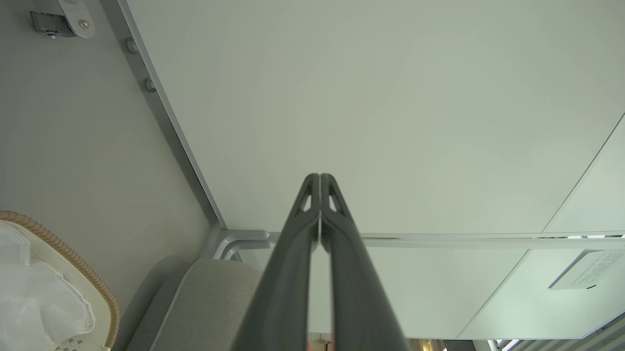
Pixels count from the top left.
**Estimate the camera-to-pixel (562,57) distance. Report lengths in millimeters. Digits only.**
463

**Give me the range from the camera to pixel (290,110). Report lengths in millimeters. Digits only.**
589

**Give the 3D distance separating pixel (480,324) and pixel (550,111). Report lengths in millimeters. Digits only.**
1276

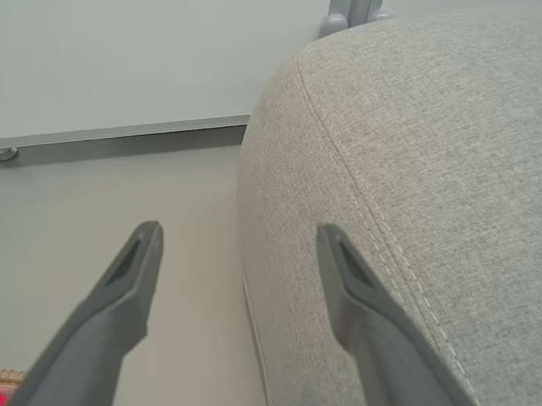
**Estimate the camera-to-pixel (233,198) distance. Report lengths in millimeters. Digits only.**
626

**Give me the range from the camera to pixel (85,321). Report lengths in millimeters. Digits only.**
72

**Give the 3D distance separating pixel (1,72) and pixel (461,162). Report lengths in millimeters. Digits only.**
583

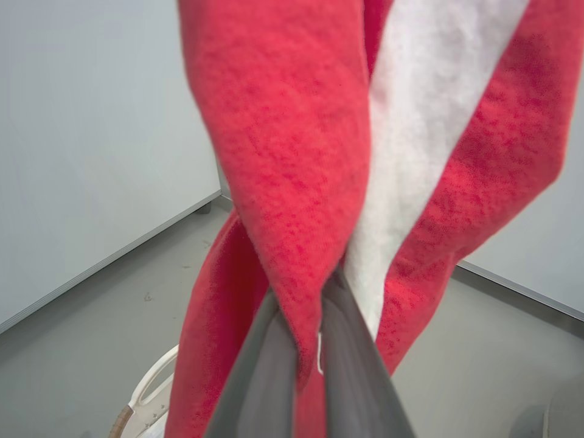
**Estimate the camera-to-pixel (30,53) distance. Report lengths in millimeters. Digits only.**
370

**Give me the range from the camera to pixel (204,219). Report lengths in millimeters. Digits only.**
827

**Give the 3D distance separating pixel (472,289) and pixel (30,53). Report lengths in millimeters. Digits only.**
894

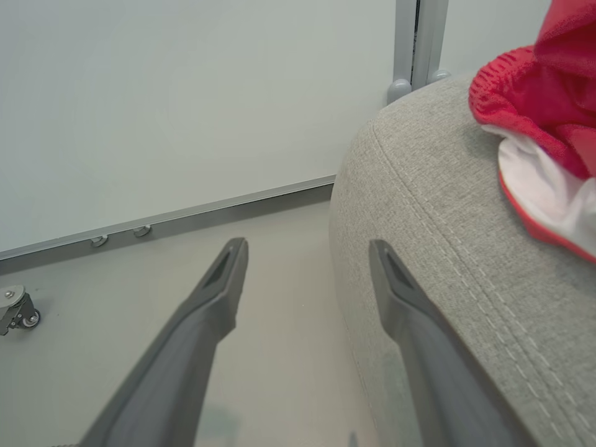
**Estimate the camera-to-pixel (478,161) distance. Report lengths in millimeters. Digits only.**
159

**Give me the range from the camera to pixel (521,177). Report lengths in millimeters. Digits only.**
135

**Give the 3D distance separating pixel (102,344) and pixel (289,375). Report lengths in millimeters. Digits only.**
330

